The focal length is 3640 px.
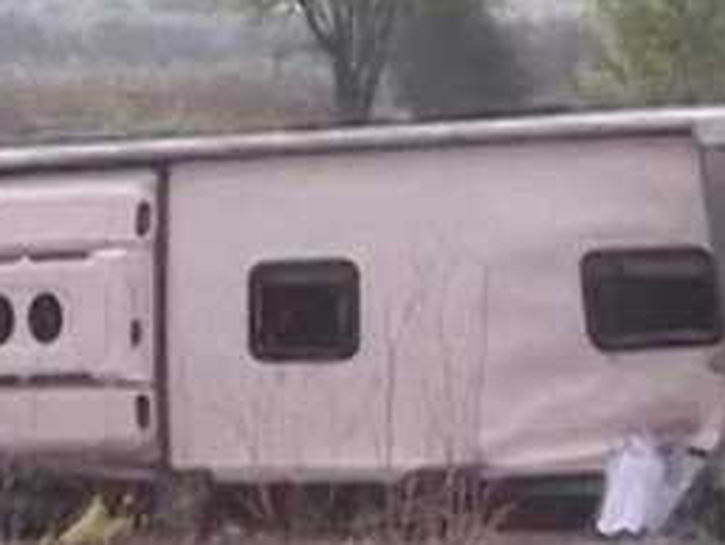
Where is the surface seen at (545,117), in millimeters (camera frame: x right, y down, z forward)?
(926, -783, 18365)

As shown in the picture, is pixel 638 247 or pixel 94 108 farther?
pixel 94 108

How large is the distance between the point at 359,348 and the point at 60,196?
1980 mm

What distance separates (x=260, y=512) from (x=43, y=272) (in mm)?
3468

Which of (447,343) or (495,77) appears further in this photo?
(495,77)

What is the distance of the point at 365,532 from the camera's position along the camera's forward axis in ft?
39.7

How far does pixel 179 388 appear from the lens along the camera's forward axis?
62.9 feet

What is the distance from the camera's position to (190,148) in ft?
63.1

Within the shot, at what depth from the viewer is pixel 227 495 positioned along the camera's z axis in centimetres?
1888

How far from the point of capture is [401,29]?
1689 inches

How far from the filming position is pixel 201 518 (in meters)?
16.8

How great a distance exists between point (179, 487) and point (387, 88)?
22.0m

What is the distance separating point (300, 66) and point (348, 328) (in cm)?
2573

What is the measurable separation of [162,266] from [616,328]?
8.41 feet

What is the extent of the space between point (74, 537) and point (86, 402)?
706cm

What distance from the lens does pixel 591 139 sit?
18.1m

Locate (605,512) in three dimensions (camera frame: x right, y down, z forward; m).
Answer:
(1.19, 1.17, 17.82)

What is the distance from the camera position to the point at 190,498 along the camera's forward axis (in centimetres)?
1784

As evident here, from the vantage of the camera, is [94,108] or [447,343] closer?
[447,343]

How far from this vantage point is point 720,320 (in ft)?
59.5

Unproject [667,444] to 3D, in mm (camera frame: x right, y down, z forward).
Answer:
(1501, 848, 17922)
